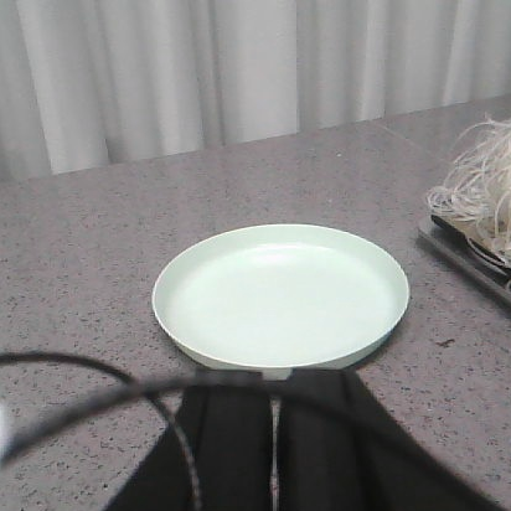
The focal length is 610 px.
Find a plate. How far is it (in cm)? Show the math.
Position in the image: (264, 298)
Opposite edges: (153, 298), (408, 298)
Size in pixels = 408 - 153 = 255 px
Physical size ≈ 18.0 cm
Depth = focal length · physical size / size in pixels = 610 · 18.0 / 255 = 43.1 cm
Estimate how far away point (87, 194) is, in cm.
64.2
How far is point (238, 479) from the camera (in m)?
0.082
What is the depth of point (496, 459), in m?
0.325
